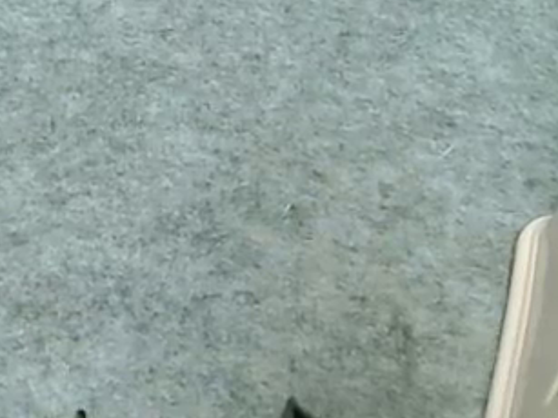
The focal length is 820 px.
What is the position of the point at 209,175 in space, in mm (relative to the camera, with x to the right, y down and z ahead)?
(-18, -9, 219)

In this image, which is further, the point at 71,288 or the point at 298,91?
the point at 298,91

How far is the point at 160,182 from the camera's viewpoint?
0.214 meters

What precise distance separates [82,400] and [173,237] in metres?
0.049

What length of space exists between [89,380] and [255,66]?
0.359ft

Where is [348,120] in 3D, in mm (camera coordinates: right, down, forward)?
(19, -25, 243)

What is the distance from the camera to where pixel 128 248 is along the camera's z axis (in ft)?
0.656

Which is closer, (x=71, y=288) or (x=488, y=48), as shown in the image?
(x=71, y=288)

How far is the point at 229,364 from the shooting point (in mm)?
191

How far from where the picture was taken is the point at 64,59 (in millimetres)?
228

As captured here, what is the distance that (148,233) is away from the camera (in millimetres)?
204

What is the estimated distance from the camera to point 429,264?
0.223 m

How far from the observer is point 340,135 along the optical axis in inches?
9.43

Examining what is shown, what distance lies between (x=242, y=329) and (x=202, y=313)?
0.034 ft

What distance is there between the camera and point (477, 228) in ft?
0.769

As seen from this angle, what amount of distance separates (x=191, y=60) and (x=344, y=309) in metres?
0.085

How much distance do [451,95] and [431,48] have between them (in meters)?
0.019

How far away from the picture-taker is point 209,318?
0.196 metres

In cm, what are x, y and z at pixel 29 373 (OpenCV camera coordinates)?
(-5.5, 3.6, 17.6)
